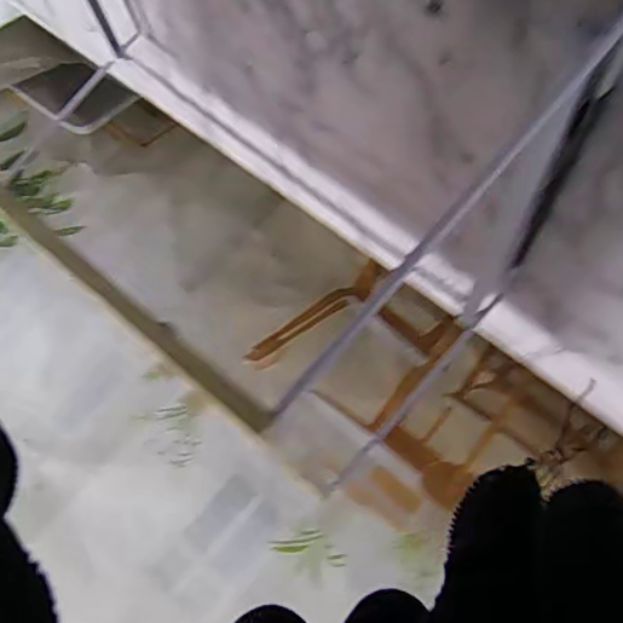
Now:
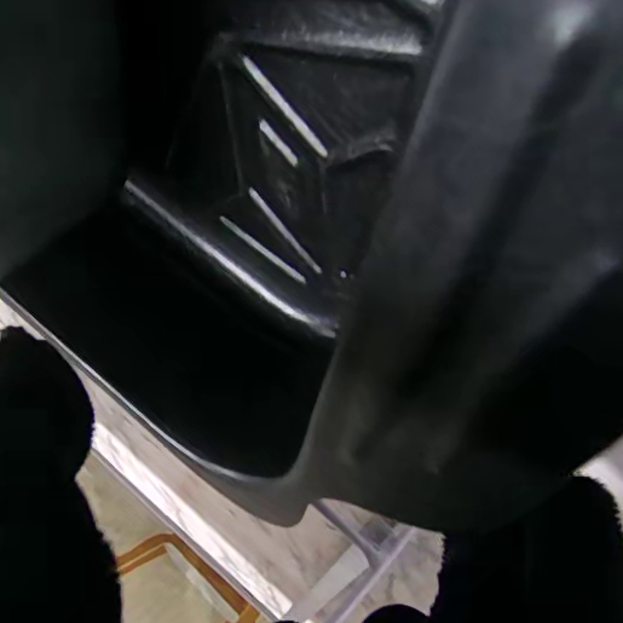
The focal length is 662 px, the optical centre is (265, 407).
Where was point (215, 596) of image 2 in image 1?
[401, 340]
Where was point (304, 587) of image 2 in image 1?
[495, 250]
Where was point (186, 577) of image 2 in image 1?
[369, 324]
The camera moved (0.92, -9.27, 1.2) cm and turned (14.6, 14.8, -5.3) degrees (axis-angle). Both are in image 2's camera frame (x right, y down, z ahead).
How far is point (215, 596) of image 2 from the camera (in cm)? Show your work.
In image 1: (401, 340)
Lens distortion: small
With the camera's turn undone = (401, 340) rotated by (-14.6, -14.8, 5.3) degrees = (225, 515)
Parallax in y = 515 - 596 = -81 px
Pixels from centre = 515 - 407 = 108 px
Depth = (focal length · move down - pixels from centre · move ahead) / parallax = (662 · (-9.27) - 108 · 1.2) / (-81) = (-6136.74 - 129.6) / (-81) = -6266.34 / (-81) = 77.4 cm
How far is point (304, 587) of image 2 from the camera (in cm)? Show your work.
In image 1: (495, 250)
Lens distortion: small
With the camera's turn undone = (495, 250) rotated by (-14.6, -14.8, 5.3) degrees = (317, 438)
Parallax in y = 438 - 587 = -149 px
Pixels from centre = 438 - 407 = 31 px
Depth = (focal length · move down - pixels from centre · move ahead) / parallax = (662 · (-9.27) - 31 · 1.2) / (-149) = (-6136.74 - 37.2) / (-149) = -6173.94 / (-149) = 41.4 cm
